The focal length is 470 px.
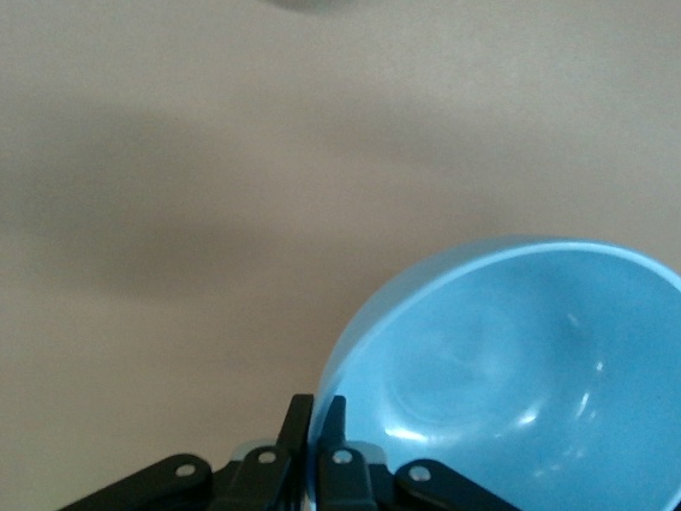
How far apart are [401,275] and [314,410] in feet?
0.165

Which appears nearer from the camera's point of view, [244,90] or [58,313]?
[244,90]

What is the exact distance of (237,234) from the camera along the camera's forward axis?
369 millimetres

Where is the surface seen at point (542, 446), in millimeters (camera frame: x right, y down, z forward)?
(81, 77, 184)

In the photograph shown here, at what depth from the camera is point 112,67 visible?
0.300m

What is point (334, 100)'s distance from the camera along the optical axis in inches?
13.50

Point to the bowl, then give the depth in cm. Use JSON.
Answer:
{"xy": [536, 377], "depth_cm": 18.8}

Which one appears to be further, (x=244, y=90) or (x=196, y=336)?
(x=196, y=336)

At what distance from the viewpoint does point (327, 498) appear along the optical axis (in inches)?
3.74

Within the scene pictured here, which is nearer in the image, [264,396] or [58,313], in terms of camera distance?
[58,313]

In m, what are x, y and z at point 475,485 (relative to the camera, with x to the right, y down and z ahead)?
(0.031, 0.053, 0.105)

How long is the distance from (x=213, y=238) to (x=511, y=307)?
0.252m

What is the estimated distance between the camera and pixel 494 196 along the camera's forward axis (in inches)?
16.17

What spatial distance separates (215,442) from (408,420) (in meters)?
0.323

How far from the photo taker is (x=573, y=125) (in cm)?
40.0

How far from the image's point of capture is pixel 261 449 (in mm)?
121

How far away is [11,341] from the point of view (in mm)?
361

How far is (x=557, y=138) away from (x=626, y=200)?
113 mm
